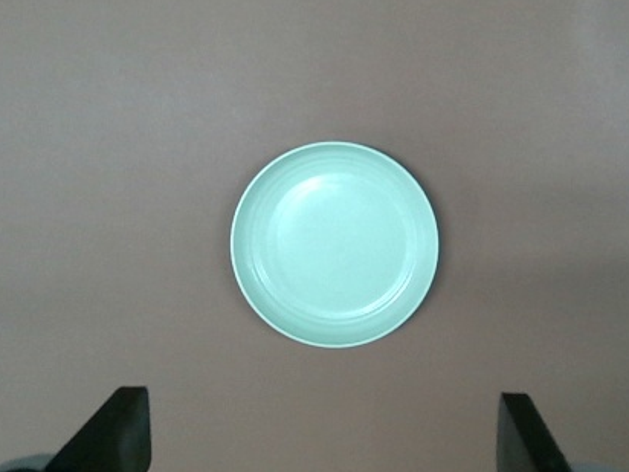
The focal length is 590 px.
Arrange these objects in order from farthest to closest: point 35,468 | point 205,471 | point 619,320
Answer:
point 205,471
point 619,320
point 35,468

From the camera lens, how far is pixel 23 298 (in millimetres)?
639

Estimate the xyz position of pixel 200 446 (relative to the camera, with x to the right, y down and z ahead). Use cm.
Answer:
(-11.7, 21.9, 64.3)

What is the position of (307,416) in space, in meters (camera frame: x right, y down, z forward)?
(-0.006, 0.185, 0.626)

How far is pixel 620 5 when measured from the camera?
534 mm

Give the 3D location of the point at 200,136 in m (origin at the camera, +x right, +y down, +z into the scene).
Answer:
(-0.112, -0.100, 0.595)

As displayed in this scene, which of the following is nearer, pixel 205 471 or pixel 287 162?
pixel 287 162

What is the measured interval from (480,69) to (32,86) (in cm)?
44.5

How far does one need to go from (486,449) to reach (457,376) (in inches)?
3.31

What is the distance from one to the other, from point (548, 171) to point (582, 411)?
0.249 metres

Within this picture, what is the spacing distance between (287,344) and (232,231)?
0.132m

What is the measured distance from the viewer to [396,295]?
1.918ft

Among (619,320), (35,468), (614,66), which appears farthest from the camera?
(619,320)

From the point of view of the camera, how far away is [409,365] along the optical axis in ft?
1.989

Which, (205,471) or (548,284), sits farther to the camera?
(205,471)

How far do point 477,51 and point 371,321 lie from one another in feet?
0.932

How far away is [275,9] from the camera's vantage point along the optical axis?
569 millimetres

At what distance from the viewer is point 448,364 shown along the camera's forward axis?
1.975 ft

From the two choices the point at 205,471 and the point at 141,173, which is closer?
the point at 141,173

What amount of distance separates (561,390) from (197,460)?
0.384 m

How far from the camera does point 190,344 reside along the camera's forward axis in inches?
24.71

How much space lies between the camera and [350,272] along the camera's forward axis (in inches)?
23.34

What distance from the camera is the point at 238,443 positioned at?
63.8 centimetres
